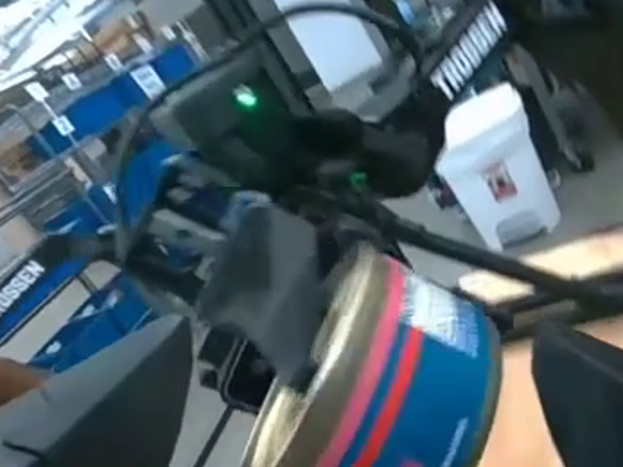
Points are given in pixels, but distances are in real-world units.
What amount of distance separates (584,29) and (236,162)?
338 millimetres

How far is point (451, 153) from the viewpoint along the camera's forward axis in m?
2.355

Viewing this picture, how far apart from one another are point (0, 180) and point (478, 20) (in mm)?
3395

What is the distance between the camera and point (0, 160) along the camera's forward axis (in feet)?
10.943

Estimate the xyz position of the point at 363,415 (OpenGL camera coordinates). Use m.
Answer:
(0.014, -0.050, -0.160)

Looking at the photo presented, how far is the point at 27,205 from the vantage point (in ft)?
10.560

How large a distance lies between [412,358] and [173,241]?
0.132m

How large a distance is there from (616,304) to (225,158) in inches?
22.82

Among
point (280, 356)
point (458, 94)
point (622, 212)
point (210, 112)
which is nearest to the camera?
point (280, 356)

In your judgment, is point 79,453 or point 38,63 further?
point 38,63

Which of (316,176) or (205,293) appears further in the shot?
(316,176)

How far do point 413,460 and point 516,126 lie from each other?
7.686 ft

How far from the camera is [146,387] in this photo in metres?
0.080

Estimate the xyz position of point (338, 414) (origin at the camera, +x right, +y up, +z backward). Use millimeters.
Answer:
(7, -50, -161)

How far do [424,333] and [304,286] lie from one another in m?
0.053

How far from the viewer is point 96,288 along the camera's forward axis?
4.137 m

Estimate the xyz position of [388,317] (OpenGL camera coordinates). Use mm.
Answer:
(22, -24, -168)

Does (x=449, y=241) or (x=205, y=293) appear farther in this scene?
(x=449, y=241)

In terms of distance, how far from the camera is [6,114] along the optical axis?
11.277ft

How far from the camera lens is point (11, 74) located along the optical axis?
3.511 m

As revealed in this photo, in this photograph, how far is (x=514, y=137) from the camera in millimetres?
2324

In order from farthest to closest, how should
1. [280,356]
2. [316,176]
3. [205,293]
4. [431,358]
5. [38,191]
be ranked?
[38,191] → [316,176] → [205,293] → [280,356] → [431,358]

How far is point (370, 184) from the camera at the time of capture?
36.3cm
